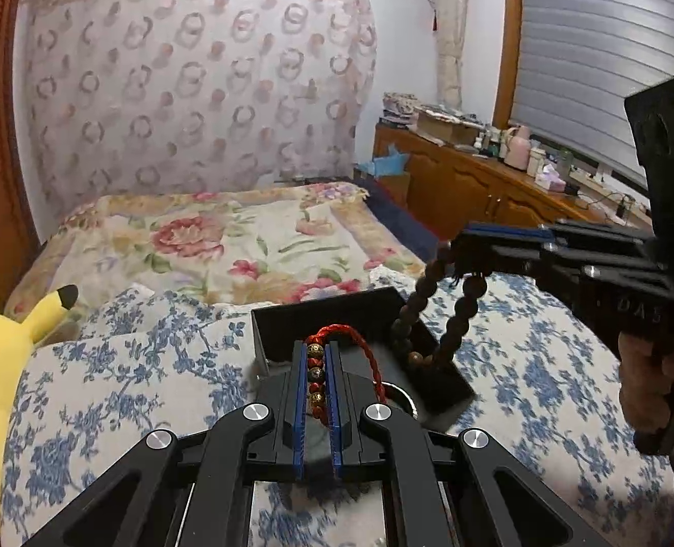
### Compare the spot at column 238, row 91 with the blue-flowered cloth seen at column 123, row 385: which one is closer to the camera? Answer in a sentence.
For the spot at column 238, row 91 versus the blue-flowered cloth seen at column 123, row 385, closer to the camera is the blue-flowered cloth seen at column 123, row 385.

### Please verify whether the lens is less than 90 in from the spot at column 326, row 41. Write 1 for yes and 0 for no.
1

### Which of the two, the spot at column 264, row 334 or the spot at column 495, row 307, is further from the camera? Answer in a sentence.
Comparing the spot at column 495, row 307 and the spot at column 264, row 334, the more distant object is the spot at column 495, row 307.

